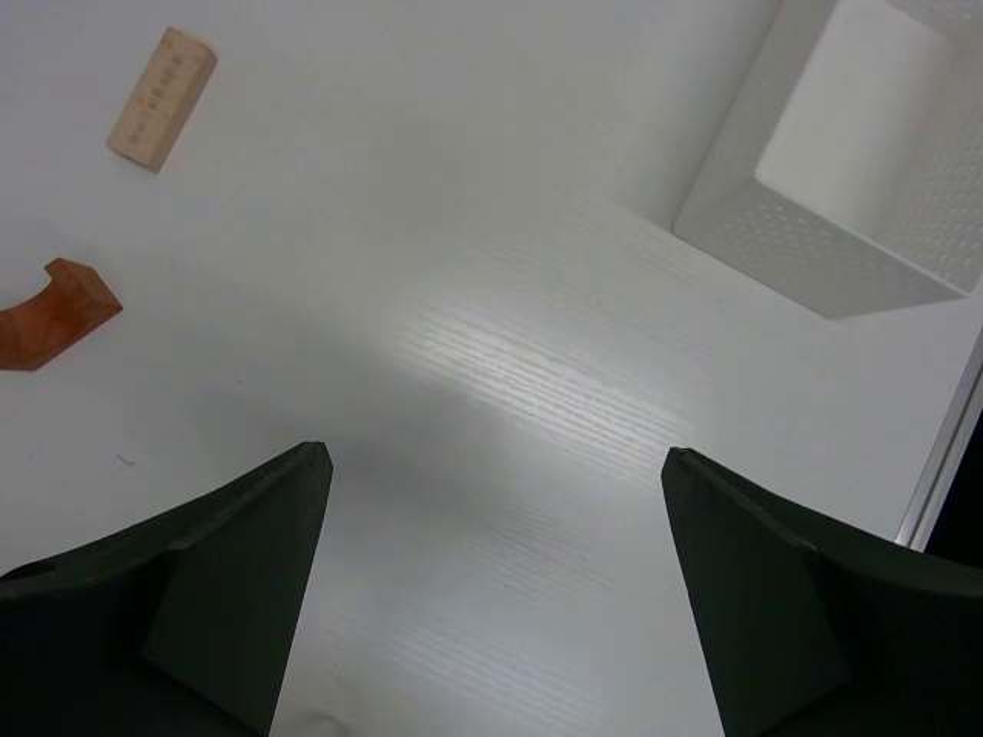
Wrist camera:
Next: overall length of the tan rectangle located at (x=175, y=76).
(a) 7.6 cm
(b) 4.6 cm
(a)
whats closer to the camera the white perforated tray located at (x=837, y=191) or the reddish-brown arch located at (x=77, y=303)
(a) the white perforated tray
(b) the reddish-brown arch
(b)
